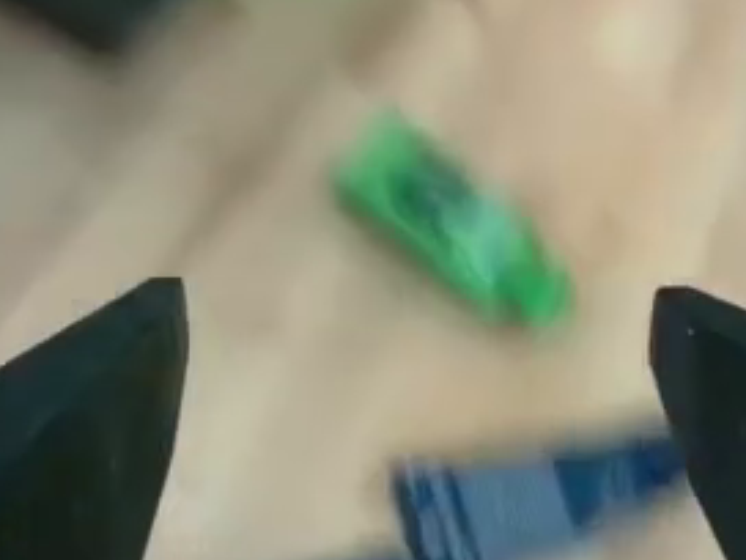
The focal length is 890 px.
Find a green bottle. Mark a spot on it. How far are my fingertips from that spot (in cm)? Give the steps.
Where the fingertips would meet: at (425, 321), depth ≈ 11.0 cm
Green bottle: at (448, 220), depth ≈ 32.7 cm
Forward = object depth − fingertip depth = 32.7 − 11.0 = 21.7 cm
Right of the fingertips ≈ 2.9 cm
Down from the fingertips ≈ 0.1 cm
Distance = √(forward² + right² + down²) = √(21.7² + 2.9² + 0.1²) = 21.9 cm
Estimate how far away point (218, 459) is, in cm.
29.1
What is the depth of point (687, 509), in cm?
33.4
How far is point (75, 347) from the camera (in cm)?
8.5
